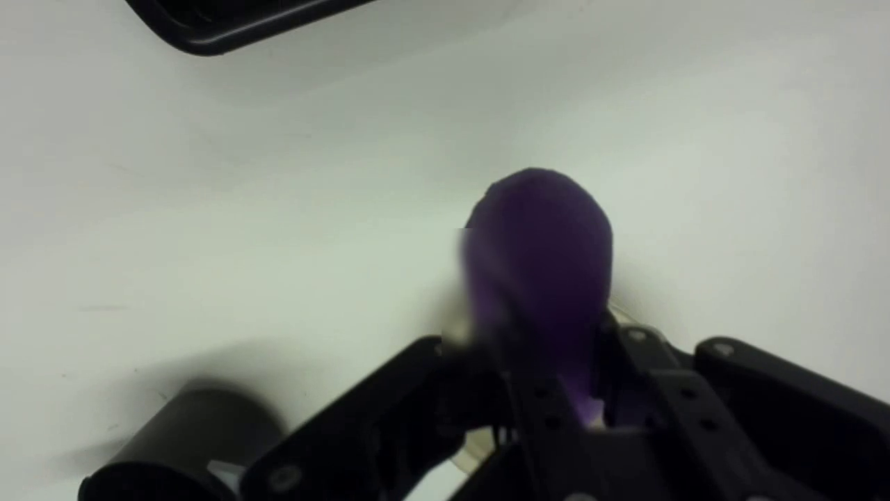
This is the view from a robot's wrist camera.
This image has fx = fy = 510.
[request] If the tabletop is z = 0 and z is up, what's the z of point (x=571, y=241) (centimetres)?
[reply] 17.8 cm
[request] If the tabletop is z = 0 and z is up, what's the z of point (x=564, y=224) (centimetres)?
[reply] 17.5 cm
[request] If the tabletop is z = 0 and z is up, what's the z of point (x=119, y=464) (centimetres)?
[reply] 7.8 cm
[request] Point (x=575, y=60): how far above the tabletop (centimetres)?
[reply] 0.0 cm
